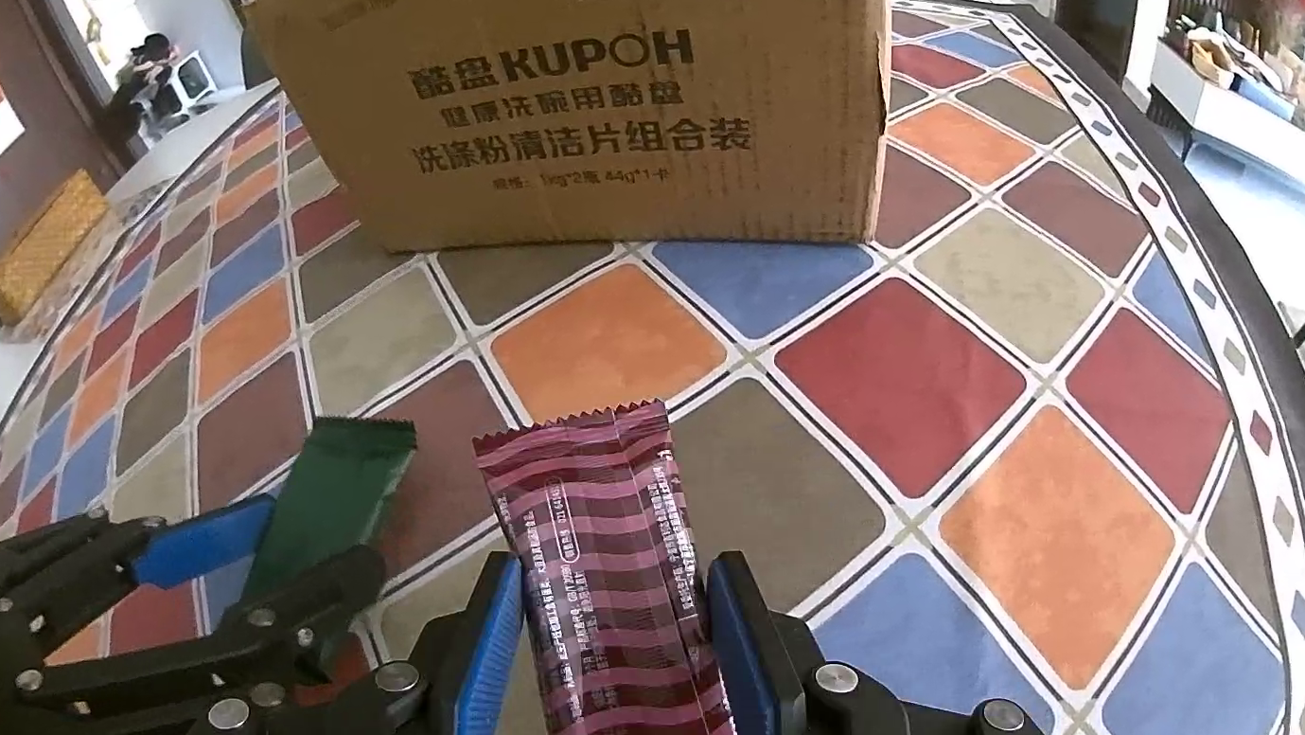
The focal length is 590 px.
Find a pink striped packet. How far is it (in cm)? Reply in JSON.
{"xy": [588, 499], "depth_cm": 12.3}
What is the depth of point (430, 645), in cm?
8.5
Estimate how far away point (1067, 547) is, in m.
0.127
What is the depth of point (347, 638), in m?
0.160
